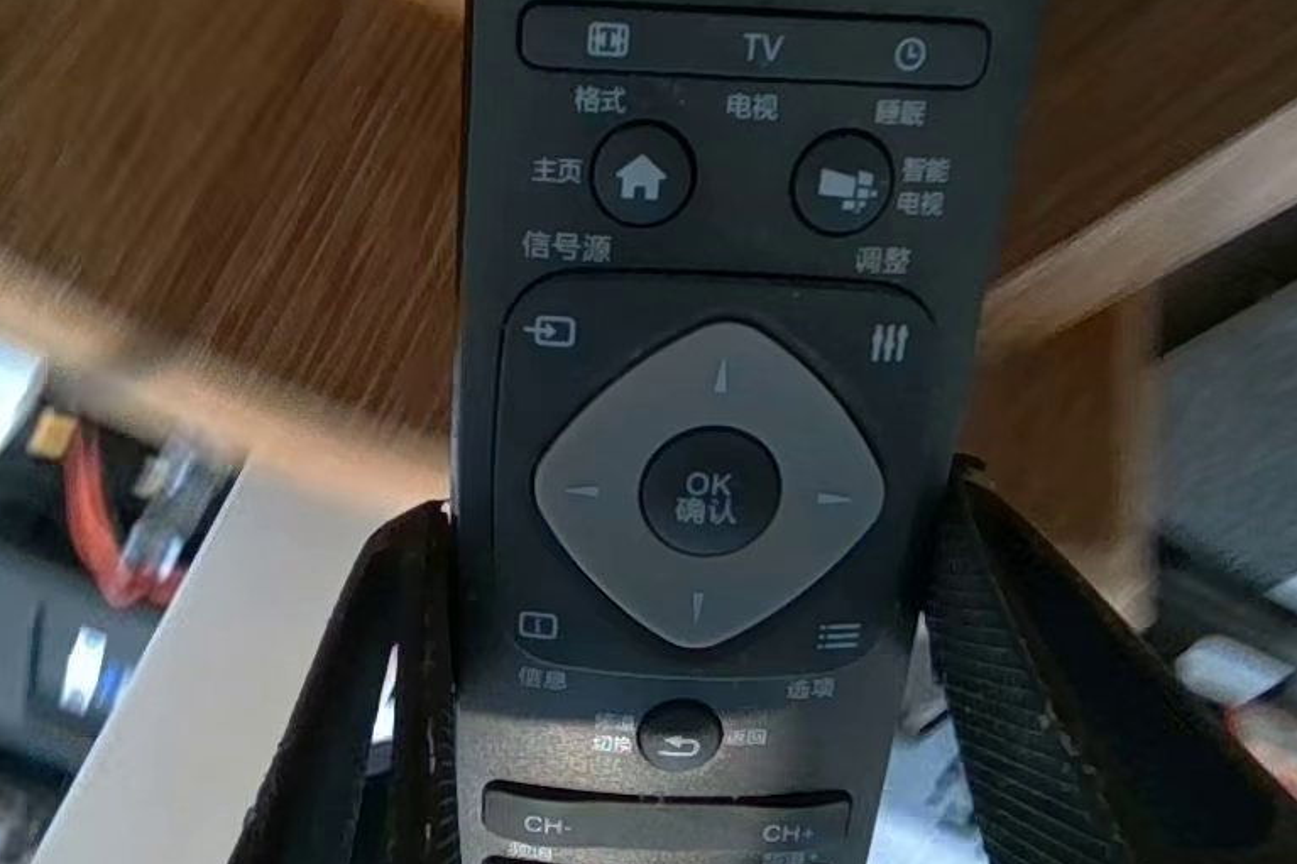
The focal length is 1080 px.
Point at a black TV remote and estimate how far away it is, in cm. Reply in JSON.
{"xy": [751, 32], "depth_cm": 9.2}
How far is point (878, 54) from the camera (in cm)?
9.2
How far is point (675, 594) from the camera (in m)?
0.11
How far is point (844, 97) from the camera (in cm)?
9.3
